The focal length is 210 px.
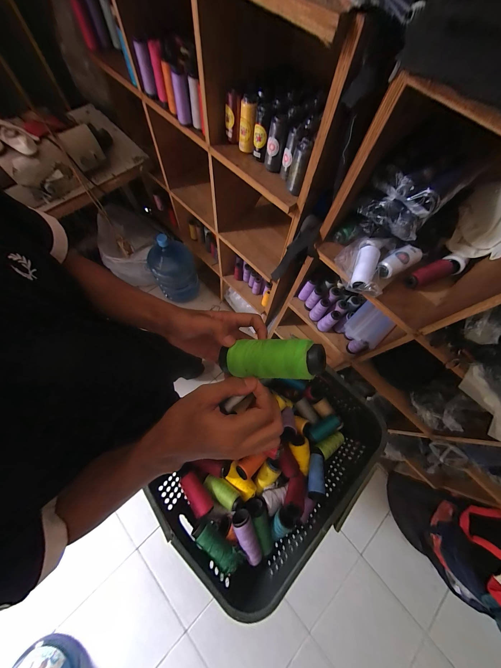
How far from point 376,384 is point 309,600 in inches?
44.45

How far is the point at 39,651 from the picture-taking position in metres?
0.825

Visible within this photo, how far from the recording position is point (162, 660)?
896 millimetres

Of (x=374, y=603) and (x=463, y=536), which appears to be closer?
(x=463, y=536)

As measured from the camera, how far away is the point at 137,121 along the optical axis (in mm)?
867

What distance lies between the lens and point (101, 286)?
31.9 centimetres

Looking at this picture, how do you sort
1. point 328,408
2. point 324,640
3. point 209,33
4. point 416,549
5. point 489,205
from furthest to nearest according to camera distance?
point 416,549
point 324,640
point 328,408
point 489,205
point 209,33

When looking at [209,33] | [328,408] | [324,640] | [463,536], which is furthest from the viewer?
[324,640]

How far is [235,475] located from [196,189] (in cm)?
115.6

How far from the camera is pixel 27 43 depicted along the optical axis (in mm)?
816

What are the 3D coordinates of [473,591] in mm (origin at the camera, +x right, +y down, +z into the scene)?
(768, 888, 732)

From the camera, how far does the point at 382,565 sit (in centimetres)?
105.7

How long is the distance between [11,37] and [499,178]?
1661mm

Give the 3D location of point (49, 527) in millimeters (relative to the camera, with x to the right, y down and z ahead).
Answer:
(-227, 218, 239)

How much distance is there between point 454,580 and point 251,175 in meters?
1.573

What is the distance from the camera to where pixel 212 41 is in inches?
17.44

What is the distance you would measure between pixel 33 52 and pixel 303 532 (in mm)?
1905

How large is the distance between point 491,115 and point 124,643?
6.251ft

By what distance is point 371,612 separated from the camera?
97.5 cm

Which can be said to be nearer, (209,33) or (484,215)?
(209,33)

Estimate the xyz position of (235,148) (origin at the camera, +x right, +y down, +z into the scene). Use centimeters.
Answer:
(-4.3, -54.0, 61.8)

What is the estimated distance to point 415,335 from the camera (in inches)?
20.14

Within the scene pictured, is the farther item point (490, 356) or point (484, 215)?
point (484, 215)
